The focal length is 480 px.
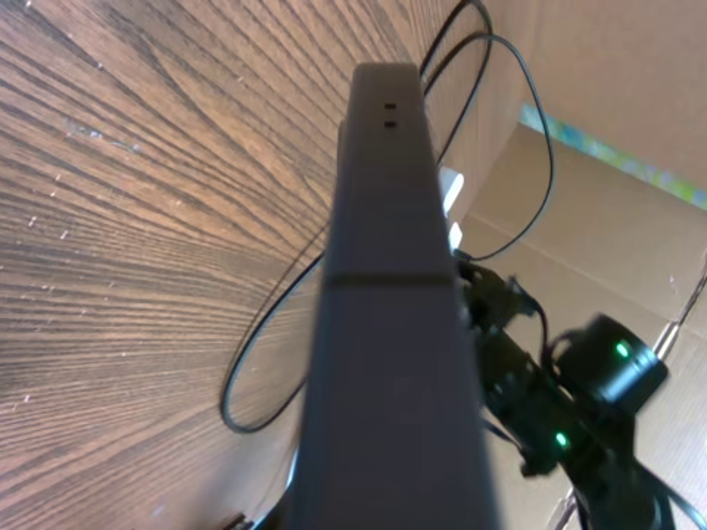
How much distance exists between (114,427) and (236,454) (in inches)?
8.41

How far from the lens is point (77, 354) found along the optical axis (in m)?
0.20

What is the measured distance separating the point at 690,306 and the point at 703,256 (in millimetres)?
97

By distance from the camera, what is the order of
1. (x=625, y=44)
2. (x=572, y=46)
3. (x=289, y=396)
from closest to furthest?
1. (x=289, y=396)
2. (x=625, y=44)
3. (x=572, y=46)

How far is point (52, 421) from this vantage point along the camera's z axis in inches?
8.09

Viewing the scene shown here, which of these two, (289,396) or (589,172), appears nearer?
(289,396)

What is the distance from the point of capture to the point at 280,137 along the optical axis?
0.24 meters

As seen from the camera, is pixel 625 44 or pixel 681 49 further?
pixel 625 44

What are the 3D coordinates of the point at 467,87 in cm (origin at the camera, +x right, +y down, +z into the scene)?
(12.0, -18.5, 49.1)

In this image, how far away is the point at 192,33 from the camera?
0.544ft

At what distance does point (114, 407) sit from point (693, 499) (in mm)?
983

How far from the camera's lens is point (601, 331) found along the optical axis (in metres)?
0.38

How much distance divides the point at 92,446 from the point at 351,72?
0.773 feet

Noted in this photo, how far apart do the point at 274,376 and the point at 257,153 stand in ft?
0.80

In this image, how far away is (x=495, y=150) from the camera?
870 millimetres

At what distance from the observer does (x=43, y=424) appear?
20.2 cm

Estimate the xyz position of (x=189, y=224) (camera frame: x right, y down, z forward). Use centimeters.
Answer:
(-7.2, -1.8, 21.6)

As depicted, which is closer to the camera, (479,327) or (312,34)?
(312,34)

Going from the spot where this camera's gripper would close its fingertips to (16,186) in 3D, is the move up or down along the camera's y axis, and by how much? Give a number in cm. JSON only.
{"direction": "up", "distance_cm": 5.6}

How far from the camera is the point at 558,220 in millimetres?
922

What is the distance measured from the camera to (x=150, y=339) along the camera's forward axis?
0.24 m

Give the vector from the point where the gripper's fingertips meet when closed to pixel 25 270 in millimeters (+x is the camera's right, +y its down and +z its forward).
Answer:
(-109, -32, 63)

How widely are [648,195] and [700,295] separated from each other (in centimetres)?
20.8

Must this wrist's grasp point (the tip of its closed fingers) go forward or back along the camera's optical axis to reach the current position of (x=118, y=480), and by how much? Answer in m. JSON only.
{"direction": "back", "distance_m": 0.029}

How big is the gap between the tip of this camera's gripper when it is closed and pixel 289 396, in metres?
0.42

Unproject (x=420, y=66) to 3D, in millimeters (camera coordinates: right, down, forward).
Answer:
(50, -148, 354)

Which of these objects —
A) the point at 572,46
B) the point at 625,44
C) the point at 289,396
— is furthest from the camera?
the point at 572,46
